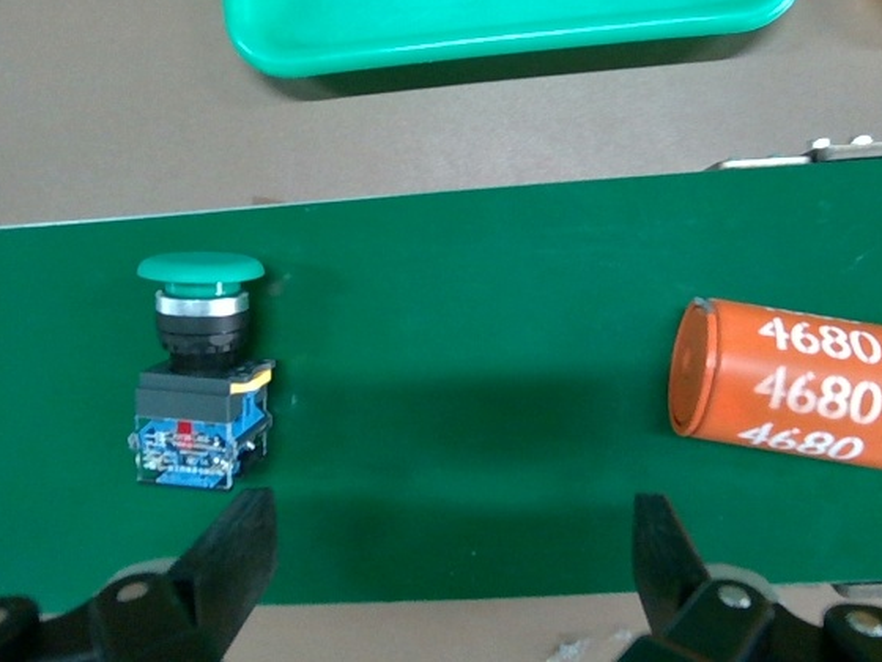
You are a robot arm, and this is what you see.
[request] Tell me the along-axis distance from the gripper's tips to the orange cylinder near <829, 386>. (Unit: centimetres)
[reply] Approximately 2.0 cm.
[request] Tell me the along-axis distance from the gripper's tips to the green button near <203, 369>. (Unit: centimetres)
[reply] Approximately 4.6 cm.
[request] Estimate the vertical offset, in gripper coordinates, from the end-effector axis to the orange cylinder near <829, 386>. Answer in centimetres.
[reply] Move 2.7 cm up.
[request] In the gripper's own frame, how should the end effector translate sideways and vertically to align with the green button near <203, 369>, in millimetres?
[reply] It's 89 mm left and 27 mm up.
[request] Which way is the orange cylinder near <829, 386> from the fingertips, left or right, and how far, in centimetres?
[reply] Something like 10.9 cm right.
